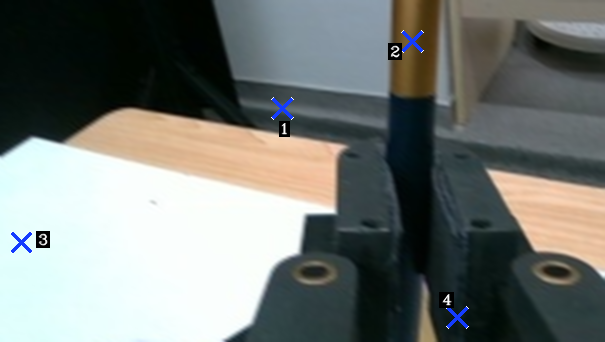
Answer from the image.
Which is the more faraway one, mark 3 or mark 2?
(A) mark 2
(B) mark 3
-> B
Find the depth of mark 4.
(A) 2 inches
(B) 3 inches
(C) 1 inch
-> B
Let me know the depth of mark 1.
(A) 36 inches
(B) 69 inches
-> B
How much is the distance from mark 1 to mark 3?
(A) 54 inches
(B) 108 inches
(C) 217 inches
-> A
